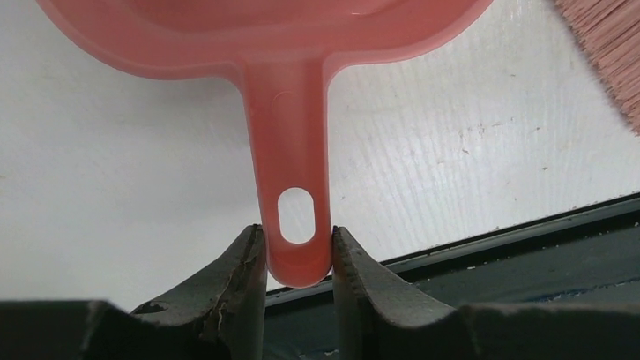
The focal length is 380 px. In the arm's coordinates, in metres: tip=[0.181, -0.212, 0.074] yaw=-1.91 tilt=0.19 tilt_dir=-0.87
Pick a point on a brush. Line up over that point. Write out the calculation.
Brush: at (614, 4)
Going straight down, the gripper lands at: (301, 235)
Offset right in the picture ≈ 0.126 m
Offset up in the picture ≈ 0.070 m
Picture right, in the arm's axes = (cos(yaw), sin(yaw)) = (cos(-1.91), sin(-1.91)) = (-0.333, -0.943)
Picture up, in the arm's axes = (-sin(yaw), cos(yaw)) = (0.943, -0.333)
Move = offset right * picture right + offset up * picture up = 0.126 * (-0.333, -0.943) + 0.070 * (0.943, -0.333) = (0.024, -0.142) m
Target = tip + move = (0.181, -0.212) + (0.024, -0.142) = (0.205, -0.354) m
Length of the move = sqrt(0.024^2 + (-0.142)^2) = 0.144 m
Already lined up (within 0.02 m)? 0.144 >= 0.02, so no
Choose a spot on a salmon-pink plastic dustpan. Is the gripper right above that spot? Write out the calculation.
Salmon-pink plastic dustpan: at (267, 29)
Going straight down, the gripper lands at: (301, 235)
Offset right in the picture ≈ -0.008 m
Offset up in the picture ≈ 0.066 m
Picture right, in the arm's axes = (cos(yaw), sin(yaw)) = (cos(-1.91), sin(-1.91)) = (-0.333, -0.943)
Picture up, in the arm's axes = (-sin(yaw), cos(yaw)) = (0.943, -0.333)
Move = offset right * picture right + offset up * picture up = -0.008 * (-0.333, -0.943) + 0.066 * (0.943, -0.333) = (0.065, -0.014) m
Target = tip + move = (0.181, -0.212) + (0.065, -0.014) = (0.246, -0.226) m
Length of the move = sqrt(0.065^2 + (-0.014)^2) = 0.066 m
Lined up (within 0.02 m)? 0.066 >= 0.02, so no
